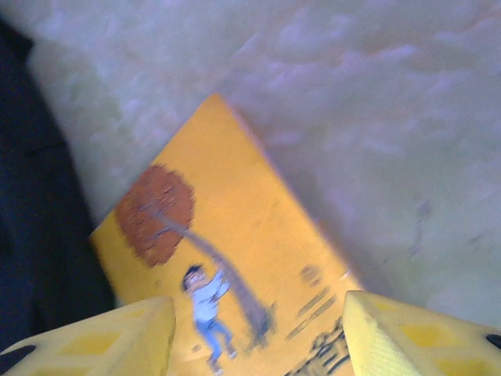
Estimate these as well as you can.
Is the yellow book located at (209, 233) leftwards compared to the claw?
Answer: yes
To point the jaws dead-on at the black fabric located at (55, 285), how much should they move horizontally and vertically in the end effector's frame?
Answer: 11.7 centimetres to the left and 5.3 centimetres down
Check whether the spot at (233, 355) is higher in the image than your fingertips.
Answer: no
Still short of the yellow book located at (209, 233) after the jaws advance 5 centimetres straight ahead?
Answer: yes
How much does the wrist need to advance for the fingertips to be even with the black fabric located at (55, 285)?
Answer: 6.7 centimetres
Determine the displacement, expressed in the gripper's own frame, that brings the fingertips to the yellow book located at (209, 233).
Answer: 2.6 centimetres to the left, 2.2 centimetres down and 7.6 centimetres forward
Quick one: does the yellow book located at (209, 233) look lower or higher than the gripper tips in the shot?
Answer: higher
